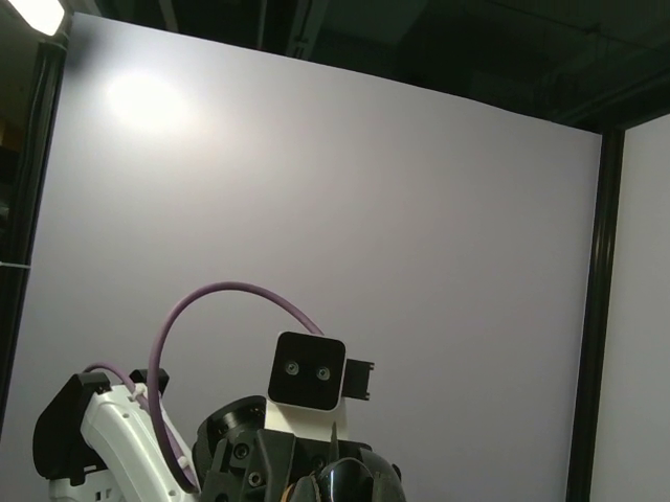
I need to know: is the surface at (x=515, y=67) over 200 centimeters from the camera?
Options: No | Yes
Yes
Depth ordering question: the surface at (x=376, y=42) in front of the surface at (x=520, y=481) relative to the camera?
Options: Yes | No
No
The surface at (x=429, y=331) — depth?
Options: 45.8 centimeters | 81.4 centimeters
81.4 centimeters
Does the camera see the surface at (x=512, y=96) at a greater distance than the surface at (x=266, y=63)?
Options: No | Yes
Yes
How far off is the surface at (x=272, y=340) from whoever took this picture?
Options: 76.0 centimeters | 49.4 centimeters
76.0 centimeters
